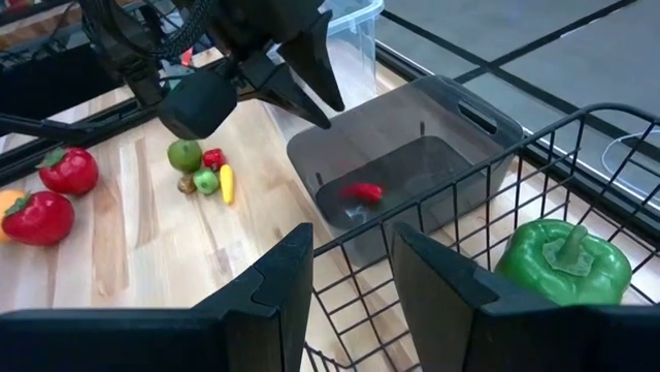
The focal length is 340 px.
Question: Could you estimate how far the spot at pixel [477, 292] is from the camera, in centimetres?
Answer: Looks like 6.4cm.

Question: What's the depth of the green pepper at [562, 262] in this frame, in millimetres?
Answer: About 218mm from the camera.

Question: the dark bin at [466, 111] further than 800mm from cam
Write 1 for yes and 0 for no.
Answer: 0

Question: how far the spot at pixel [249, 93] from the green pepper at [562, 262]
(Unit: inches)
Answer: That's roughly 9.6in.

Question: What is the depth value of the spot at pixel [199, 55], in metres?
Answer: Around 0.723m.

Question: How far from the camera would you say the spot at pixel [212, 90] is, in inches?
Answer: The depth is 8.4in.

